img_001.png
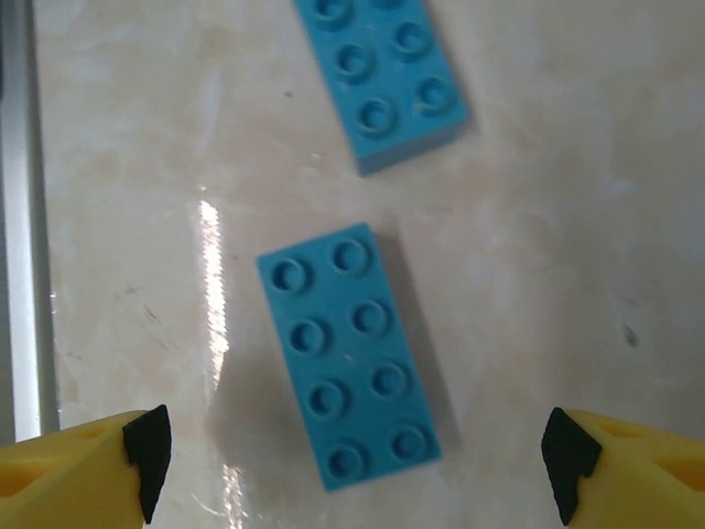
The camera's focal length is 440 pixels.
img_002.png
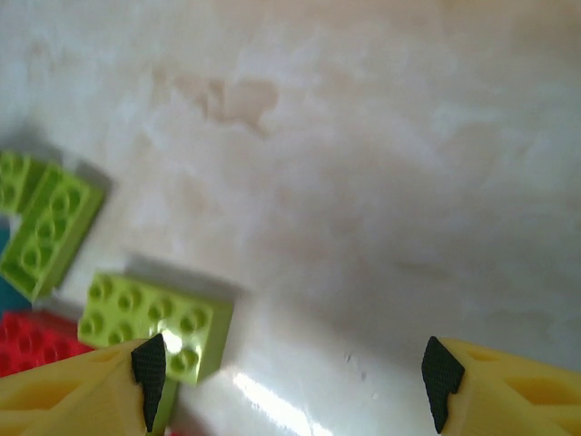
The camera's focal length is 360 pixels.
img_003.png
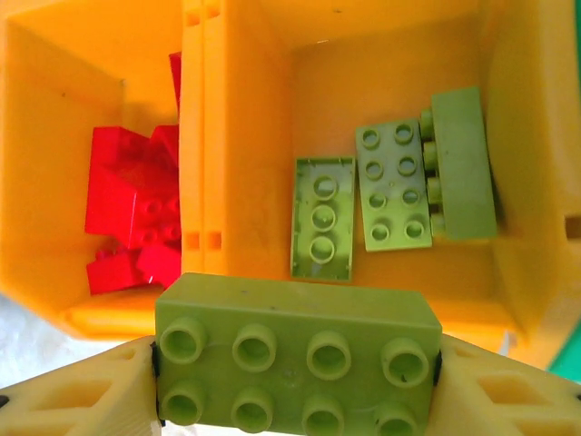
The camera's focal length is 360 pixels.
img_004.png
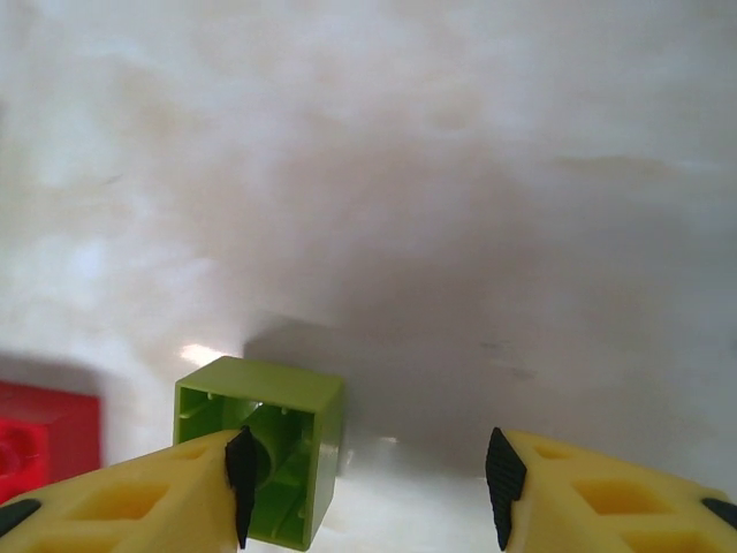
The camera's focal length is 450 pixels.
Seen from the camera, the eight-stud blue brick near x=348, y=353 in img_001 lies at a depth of 111 millimeters.
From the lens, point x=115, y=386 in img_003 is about 66 millimeters away.
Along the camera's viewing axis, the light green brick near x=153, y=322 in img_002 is 152 millimeters out.
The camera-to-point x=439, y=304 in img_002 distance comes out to 139 millimeters.
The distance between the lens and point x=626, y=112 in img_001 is 129 millimeters.
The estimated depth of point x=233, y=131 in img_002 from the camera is 173 millimeters.
